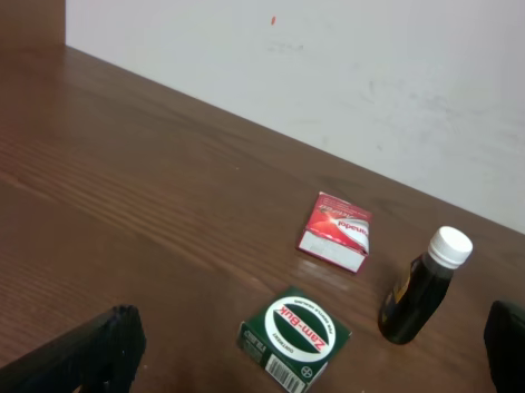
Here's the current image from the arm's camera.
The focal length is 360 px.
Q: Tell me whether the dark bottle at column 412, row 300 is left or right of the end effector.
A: right
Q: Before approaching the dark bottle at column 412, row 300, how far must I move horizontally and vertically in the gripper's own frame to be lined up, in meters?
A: right 0.088 meters, down 0.139 meters
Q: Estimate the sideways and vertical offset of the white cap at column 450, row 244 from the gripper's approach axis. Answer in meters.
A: right 0.111 meters, down 0.085 meters
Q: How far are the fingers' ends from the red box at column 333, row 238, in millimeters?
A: 273 millimeters
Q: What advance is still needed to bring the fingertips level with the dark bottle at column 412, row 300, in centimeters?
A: 15.9 centimeters
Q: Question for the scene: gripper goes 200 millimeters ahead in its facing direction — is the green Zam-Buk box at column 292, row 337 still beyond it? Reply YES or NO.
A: NO
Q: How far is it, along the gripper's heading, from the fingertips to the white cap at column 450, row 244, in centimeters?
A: 16.1 centimeters
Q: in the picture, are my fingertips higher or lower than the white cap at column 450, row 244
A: lower
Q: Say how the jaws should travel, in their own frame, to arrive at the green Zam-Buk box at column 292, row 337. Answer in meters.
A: left 0.010 meters, down 0.133 meters, forward 0.115 meters
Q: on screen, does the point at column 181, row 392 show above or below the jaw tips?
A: below
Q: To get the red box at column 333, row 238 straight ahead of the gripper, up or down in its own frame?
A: down
